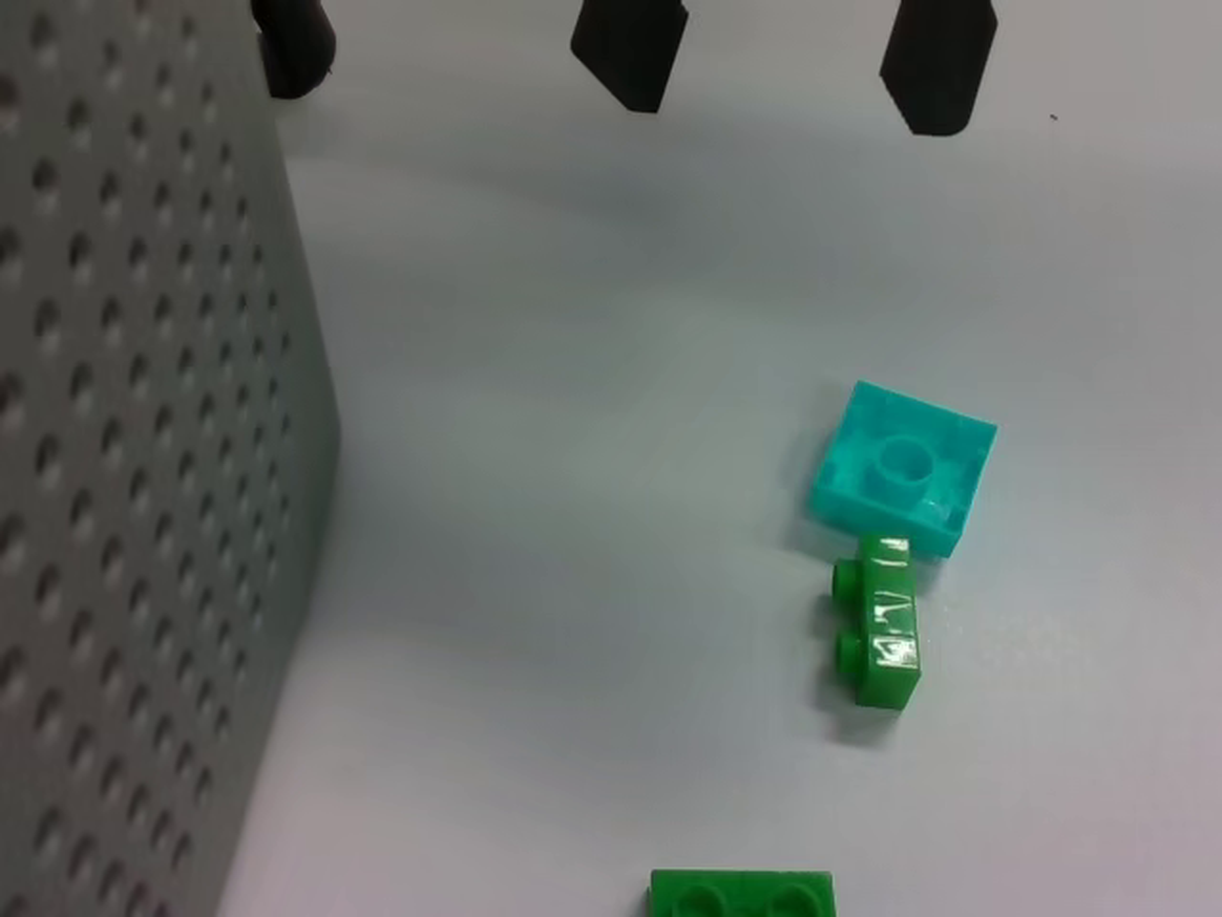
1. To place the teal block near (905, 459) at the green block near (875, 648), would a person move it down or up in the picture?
down
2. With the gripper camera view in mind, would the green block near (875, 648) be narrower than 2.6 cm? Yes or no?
yes
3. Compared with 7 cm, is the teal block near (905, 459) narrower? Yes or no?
yes
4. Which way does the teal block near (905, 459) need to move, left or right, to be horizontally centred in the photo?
left
